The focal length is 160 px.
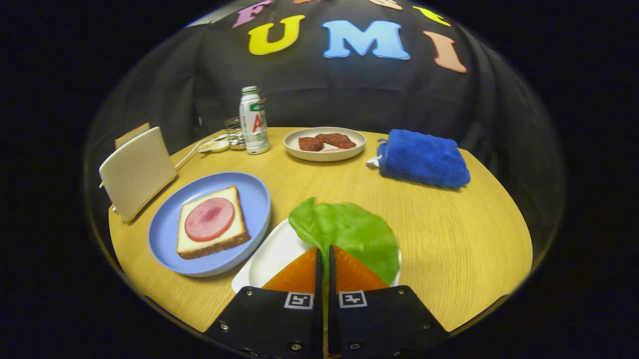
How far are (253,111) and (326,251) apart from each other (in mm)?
382

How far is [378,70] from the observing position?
464 mm

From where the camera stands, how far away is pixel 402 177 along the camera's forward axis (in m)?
0.28

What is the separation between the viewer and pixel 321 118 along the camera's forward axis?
655mm

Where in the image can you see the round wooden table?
[464,239]

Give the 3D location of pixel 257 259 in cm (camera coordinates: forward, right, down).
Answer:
(14.3, -6.8, 8.6)

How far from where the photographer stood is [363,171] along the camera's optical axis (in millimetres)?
320

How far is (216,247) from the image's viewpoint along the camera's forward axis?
0.15 meters

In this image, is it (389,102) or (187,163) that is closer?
(187,163)

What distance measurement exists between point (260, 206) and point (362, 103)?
0.60 meters

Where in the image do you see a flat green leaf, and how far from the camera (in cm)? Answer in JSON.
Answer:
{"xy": [351, 231], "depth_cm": 16.2}

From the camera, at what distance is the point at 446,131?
520 mm

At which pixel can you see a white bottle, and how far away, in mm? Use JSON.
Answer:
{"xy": [253, 122], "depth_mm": 351}

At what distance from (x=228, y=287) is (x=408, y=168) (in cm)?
34.0

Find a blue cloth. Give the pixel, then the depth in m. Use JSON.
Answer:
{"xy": [424, 159], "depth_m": 0.259}

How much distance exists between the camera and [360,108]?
591mm

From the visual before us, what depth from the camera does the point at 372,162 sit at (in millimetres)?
338

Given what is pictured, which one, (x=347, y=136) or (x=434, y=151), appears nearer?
(x=434, y=151)

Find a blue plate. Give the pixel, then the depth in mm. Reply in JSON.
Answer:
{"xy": [252, 196], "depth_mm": 234}

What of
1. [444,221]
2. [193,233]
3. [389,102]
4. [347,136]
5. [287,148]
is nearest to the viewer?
[193,233]

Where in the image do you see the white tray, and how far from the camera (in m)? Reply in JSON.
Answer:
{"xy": [272, 259], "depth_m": 0.150}

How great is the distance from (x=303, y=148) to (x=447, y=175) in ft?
1.07

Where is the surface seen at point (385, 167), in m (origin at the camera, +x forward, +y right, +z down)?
(0.286, 0.112, -0.040)
